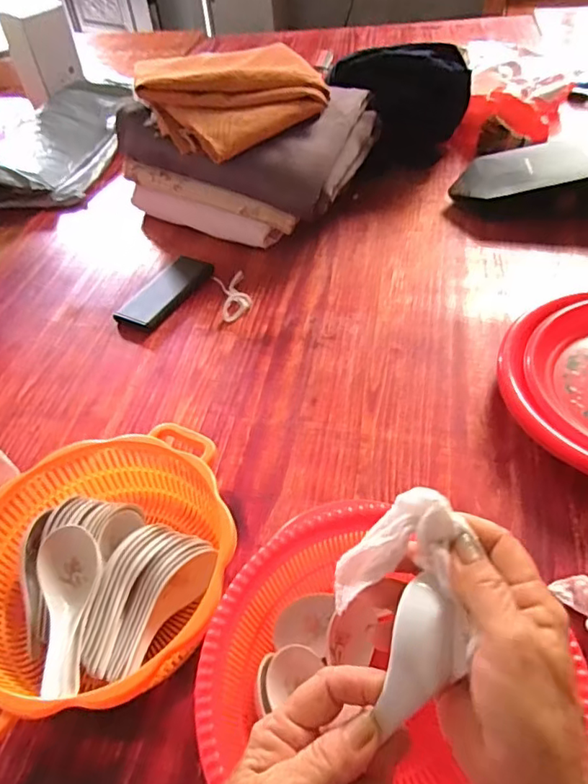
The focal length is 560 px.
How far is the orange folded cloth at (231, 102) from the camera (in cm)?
81.5
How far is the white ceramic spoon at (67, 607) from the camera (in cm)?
42.5
